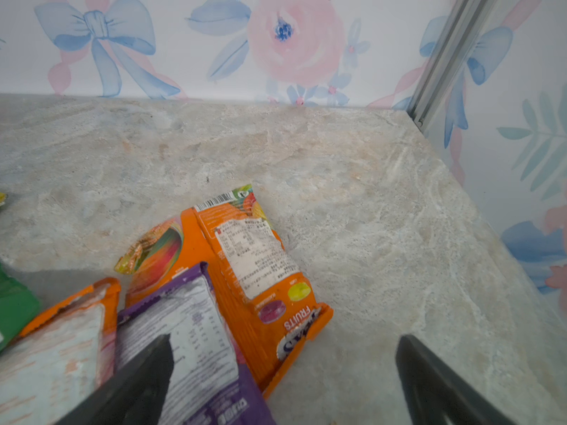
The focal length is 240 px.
From the camera's perspective, does the hand sit right or left of the purple packet seen at 191,331?
right
Does the orange packet seen at 251,258 have to be shifted right or left in the frame to come in line with the gripper?
right
Toward the purple packet seen at 191,331 in the image: is the orange packet seen at 251,258 moved up or down?
down
